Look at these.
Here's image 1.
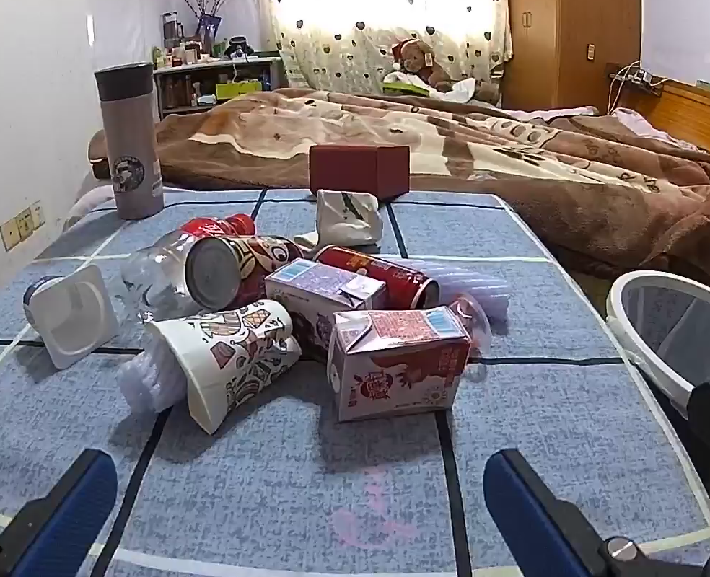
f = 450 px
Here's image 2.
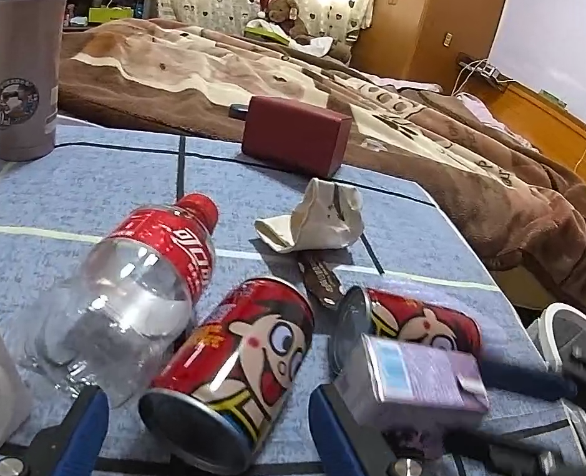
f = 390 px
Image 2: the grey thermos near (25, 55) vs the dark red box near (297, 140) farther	the dark red box
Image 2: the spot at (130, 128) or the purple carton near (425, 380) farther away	the spot at (130, 128)
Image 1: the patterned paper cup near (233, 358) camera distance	0.228 m
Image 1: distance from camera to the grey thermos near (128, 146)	0.467 m
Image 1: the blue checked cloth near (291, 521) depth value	0.182 m
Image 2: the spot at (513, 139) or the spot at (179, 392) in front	the spot at (179, 392)
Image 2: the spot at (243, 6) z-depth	2.271 m
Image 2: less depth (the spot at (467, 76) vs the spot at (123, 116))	the spot at (123, 116)
